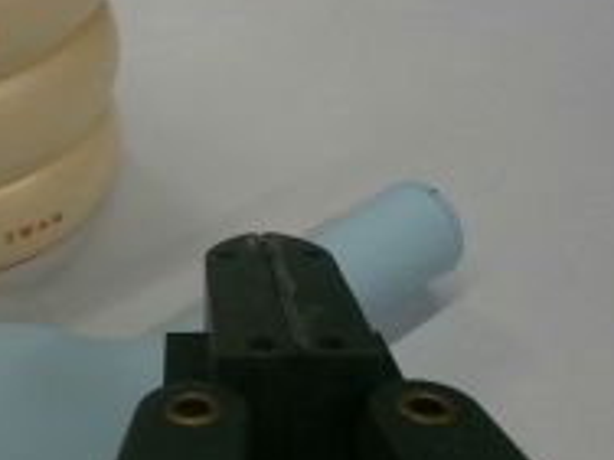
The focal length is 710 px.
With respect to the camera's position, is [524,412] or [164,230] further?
[164,230]

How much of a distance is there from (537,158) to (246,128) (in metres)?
0.11

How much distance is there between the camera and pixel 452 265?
0.22 m

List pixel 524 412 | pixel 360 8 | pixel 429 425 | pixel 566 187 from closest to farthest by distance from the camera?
pixel 429 425
pixel 524 412
pixel 566 187
pixel 360 8

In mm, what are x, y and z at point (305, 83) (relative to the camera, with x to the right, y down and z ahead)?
(-2, -60, 296)

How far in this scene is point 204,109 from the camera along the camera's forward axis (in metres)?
0.27

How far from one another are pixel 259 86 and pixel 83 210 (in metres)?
0.11

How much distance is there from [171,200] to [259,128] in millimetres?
52

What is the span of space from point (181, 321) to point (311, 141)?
0.325 feet

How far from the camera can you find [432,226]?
21.1cm

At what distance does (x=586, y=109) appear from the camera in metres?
0.31

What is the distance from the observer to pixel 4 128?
6.60 inches

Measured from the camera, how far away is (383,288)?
0.20 m

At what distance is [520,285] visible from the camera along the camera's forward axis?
239 millimetres

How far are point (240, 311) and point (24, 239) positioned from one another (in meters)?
0.14

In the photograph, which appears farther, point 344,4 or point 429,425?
point 344,4

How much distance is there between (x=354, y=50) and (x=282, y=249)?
0.24 metres

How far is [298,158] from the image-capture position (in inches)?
10.38

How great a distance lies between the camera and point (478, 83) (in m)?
0.32

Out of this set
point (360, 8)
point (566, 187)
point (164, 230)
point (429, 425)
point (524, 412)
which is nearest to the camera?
point (429, 425)

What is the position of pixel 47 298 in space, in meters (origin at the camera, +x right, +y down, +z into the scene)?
(-0.077, 0.020, 0.201)

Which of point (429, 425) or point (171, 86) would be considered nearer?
point (429, 425)

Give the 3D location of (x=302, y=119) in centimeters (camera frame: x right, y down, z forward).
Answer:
(-0.3, -4.3, 27.9)
